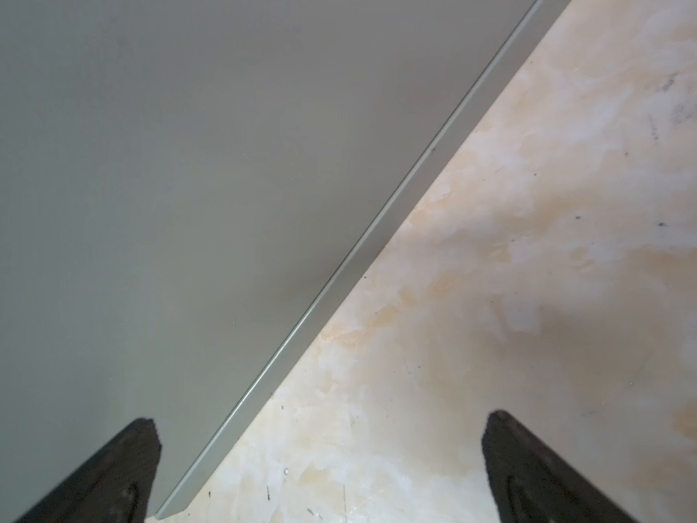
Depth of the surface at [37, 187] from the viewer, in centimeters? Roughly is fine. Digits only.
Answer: 7
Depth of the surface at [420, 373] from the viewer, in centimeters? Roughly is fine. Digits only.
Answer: 17
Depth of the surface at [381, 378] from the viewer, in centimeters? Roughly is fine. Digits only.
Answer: 17
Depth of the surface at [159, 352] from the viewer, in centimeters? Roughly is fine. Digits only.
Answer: 13
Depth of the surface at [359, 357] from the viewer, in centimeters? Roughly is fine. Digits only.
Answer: 18
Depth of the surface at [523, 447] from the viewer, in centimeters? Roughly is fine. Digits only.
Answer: 8
